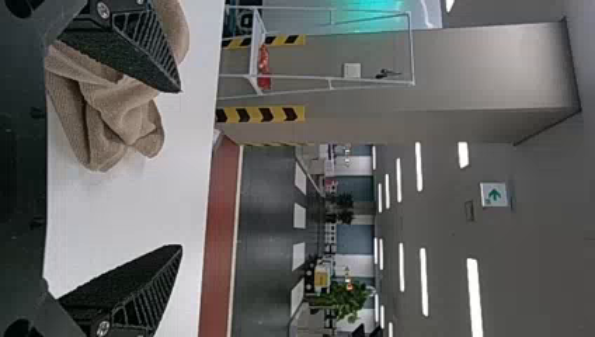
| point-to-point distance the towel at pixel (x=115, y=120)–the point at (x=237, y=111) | 2.16 m |
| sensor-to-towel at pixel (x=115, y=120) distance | 0.33 m |
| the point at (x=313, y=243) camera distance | 10.23 m |
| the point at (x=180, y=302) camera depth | 0.56 m |
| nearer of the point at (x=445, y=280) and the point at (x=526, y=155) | the point at (x=526, y=155) |
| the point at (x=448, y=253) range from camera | 4.72 m |
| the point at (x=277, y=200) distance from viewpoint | 5.12 m |
